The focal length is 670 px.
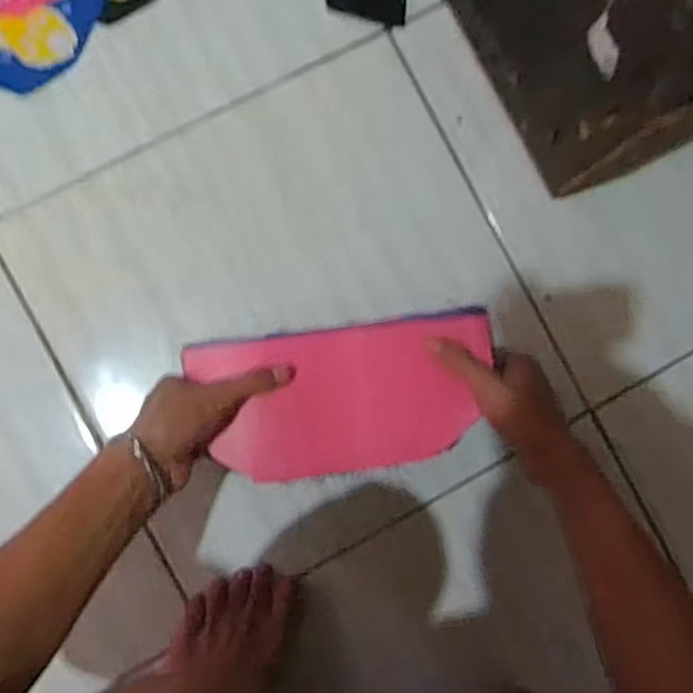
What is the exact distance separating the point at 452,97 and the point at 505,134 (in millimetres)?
59

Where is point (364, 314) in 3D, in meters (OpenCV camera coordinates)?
(0.016, -0.029, 0.595)

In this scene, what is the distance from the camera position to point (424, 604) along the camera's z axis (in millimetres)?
588

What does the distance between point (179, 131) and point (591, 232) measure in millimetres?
385

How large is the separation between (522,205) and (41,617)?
503 mm

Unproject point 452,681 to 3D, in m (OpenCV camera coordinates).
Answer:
(0.093, 0.294, 0.585)

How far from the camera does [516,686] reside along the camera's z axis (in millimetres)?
594

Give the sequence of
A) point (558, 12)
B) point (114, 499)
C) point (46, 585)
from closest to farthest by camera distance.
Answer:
point (46, 585), point (114, 499), point (558, 12)

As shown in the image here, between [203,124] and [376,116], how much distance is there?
0.516 feet

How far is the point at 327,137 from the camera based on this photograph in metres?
0.609

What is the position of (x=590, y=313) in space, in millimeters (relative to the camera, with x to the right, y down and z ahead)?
(225, -31, 616)

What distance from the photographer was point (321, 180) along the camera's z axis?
607 millimetres

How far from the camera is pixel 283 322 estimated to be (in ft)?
1.947

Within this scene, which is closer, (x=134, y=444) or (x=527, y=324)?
(x=134, y=444)

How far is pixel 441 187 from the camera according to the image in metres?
0.619

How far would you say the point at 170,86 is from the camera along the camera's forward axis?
59.3 cm

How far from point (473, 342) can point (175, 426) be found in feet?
0.767

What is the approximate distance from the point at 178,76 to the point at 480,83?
0.274m

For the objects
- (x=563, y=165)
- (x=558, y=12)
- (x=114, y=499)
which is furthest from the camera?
(x=563, y=165)

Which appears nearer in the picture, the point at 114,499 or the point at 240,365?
the point at 114,499

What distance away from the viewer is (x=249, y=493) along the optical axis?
57.9 cm

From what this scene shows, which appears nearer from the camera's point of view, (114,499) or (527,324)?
(114,499)

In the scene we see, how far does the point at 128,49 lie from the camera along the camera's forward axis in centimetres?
59.3
